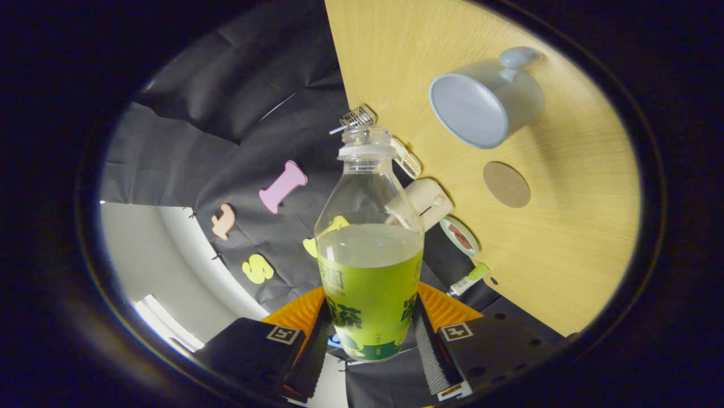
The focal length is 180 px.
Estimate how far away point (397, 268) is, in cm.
8.1
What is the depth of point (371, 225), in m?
0.081
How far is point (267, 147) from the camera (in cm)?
78.3
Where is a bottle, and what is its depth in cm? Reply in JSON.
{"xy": [368, 228], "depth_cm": 8.1}
